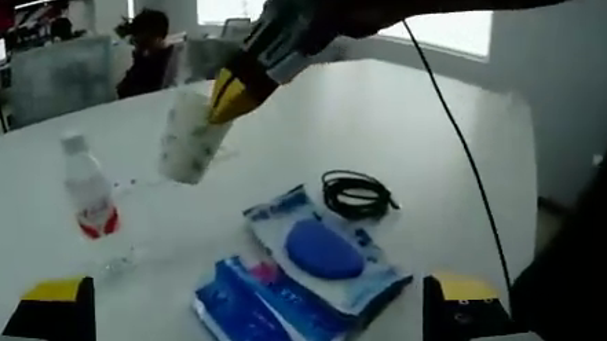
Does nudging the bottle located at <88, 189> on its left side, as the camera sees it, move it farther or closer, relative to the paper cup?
closer
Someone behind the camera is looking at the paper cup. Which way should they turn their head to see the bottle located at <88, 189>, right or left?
left
